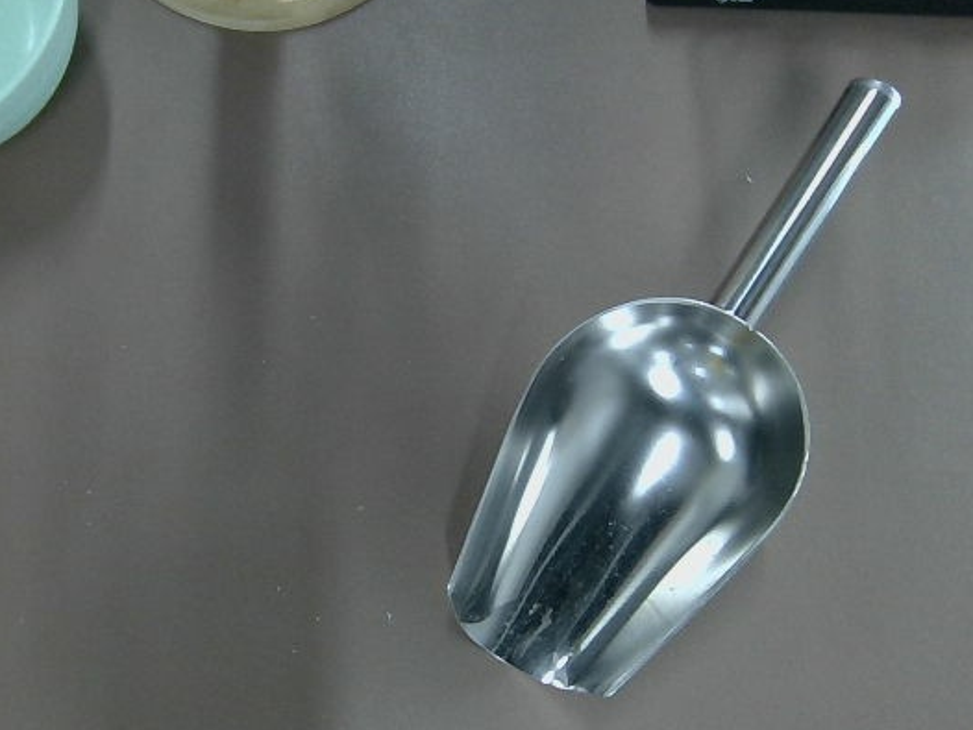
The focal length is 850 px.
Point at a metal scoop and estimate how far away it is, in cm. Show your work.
Pixel: (652, 457)
Edge pixels: (620, 307), (803, 472)
Size in the image = √((803 − 620)² + (472 − 307)²) = 246 px
Physical size ≈ 8.2 cm
Depth = focal length × physical size ÷ size in the image = 850 × 8.2 ÷ 246 = 28.3 cm
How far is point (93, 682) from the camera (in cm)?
32.4
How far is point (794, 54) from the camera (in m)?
0.347
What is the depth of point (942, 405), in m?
0.331
